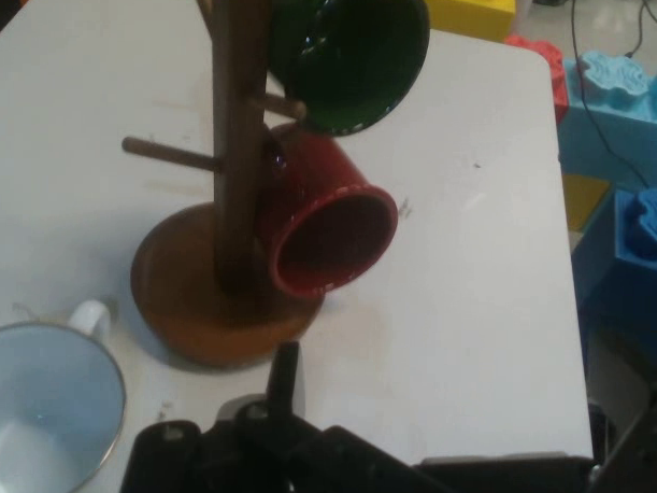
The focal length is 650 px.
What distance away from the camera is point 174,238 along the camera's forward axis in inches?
19.43

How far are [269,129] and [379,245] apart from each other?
0.121 meters

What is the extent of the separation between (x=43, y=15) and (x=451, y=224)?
45.9 cm

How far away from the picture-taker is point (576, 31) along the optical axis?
1858 millimetres

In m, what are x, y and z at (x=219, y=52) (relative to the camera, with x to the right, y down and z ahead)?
(-0.055, -0.098, 0.330)

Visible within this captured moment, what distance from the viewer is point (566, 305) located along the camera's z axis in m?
0.534

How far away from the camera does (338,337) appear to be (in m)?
0.482

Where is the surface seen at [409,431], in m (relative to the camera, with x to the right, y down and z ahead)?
(0.055, 0.126, 0.445)

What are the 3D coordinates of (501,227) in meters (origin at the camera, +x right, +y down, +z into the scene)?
(0.153, -0.017, 0.578)

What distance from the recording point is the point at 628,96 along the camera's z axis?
3.625ft

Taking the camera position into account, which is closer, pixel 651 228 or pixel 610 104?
pixel 651 228

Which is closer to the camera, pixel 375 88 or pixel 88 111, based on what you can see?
pixel 375 88

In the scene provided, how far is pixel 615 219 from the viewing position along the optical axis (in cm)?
96.0

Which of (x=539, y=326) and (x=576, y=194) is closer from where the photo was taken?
(x=539, y=326)

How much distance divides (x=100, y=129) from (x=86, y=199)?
83 mm

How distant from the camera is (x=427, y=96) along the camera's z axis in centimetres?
67.9

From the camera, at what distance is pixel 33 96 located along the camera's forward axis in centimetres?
59.0

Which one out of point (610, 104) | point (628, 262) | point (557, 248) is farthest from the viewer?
point (610, 104)

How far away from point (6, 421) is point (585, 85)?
3.349ft

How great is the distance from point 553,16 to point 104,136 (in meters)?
1.616

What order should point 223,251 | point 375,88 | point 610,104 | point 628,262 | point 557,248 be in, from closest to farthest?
point 375,88, point 223,251, point 557,248, point 628,262, point 610,104

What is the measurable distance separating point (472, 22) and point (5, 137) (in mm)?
719

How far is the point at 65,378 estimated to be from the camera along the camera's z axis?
0.373 metres
